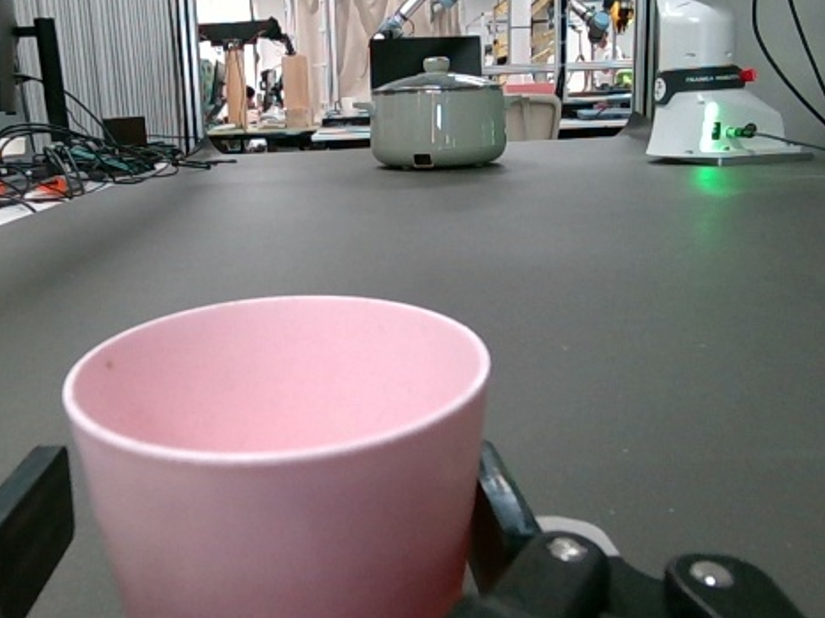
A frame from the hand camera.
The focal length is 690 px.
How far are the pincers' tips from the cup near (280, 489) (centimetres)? 6.7cm
